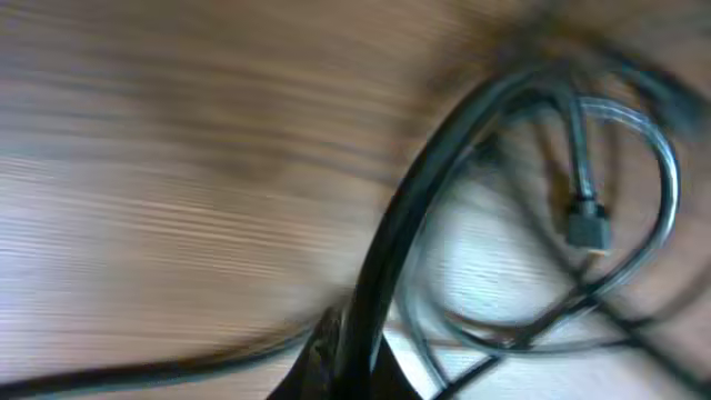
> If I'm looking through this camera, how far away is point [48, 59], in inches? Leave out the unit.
3.8
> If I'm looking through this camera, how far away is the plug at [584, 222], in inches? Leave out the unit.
6.0
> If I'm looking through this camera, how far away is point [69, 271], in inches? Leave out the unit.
4.6
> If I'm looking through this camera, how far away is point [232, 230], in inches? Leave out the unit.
4.9
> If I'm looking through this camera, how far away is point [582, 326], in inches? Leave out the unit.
7.3
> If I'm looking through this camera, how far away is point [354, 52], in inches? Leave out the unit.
4.5
